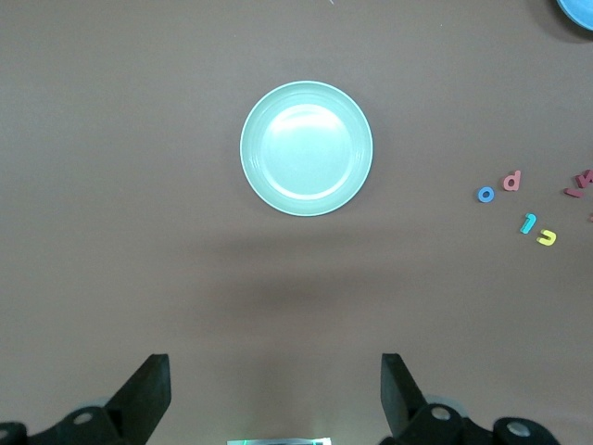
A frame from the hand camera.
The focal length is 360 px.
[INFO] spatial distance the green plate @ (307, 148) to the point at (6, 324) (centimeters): 60.3
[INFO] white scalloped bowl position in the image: white scalloped bowl not found
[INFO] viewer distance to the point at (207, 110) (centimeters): 54.9
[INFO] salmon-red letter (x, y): (511, 180)
